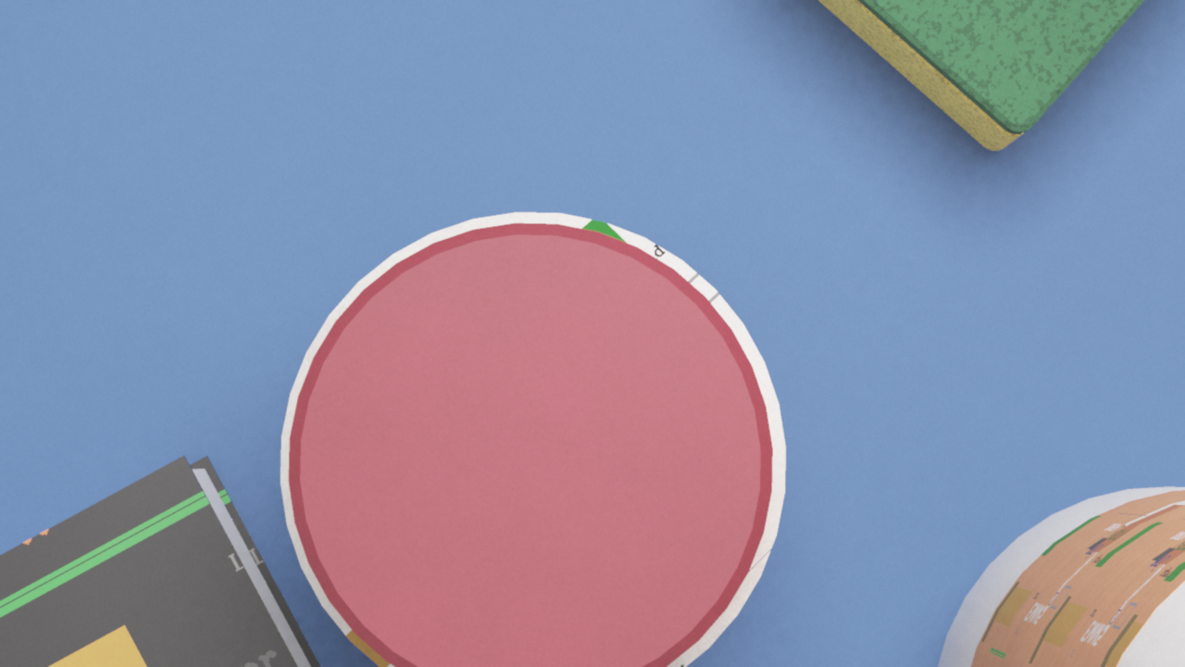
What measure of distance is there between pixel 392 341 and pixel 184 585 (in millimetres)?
92

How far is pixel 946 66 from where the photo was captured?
0.49 m

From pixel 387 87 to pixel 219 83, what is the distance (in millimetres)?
32

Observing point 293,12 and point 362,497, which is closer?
point 362,497

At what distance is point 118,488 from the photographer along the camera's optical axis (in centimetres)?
52.4

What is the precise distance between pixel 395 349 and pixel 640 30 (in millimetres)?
128

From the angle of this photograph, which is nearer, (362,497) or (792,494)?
(362,497)

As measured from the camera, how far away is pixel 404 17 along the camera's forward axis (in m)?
0.53

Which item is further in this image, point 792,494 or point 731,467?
point 792,494

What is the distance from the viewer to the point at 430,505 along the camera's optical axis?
0.42m

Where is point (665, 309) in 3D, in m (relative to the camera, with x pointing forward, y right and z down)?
(0.423, 0.011, -0.004)

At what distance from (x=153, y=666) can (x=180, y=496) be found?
3.1 centimetres

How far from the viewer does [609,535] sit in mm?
422

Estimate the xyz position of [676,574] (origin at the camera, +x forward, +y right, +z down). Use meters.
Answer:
(0.421, 0.013, 0.037)

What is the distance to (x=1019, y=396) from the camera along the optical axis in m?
0.53

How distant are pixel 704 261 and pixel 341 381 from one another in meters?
0.12

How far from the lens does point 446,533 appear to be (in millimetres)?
422

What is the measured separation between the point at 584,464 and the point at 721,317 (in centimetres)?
3.1

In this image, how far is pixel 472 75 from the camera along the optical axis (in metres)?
0.53

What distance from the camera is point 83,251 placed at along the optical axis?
1.726ft

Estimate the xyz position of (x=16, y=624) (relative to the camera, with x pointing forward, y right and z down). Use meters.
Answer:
(0.492, -0.103, 0.052)
